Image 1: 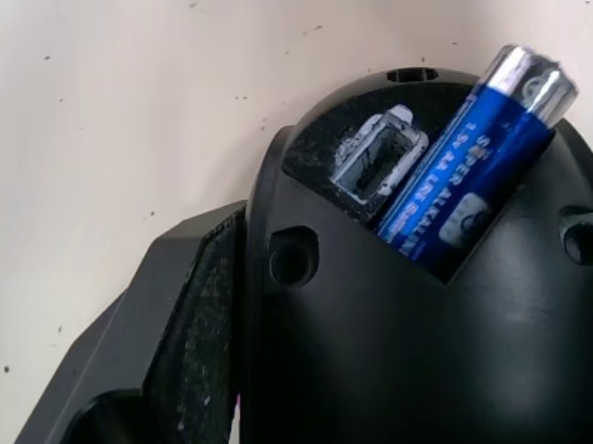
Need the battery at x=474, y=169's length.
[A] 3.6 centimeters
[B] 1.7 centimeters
[A] 3.6 centimeters
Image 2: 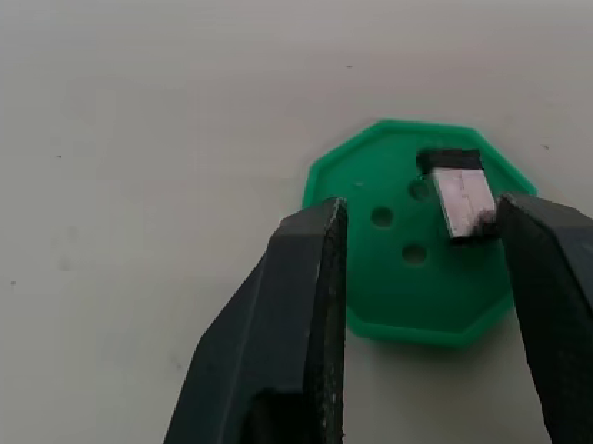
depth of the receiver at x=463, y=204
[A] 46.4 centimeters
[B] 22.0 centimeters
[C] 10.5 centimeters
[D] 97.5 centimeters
[C] 10.5 centimeters
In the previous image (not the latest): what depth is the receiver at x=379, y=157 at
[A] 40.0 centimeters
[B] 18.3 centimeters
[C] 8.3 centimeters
[C] 8.3 centimeters
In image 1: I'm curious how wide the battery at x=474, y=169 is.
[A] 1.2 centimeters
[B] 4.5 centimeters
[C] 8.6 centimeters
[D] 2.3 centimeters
[A] 1.2 centimeters
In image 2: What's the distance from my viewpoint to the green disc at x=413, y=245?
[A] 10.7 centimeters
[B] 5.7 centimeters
[A] 10.7 centimeters
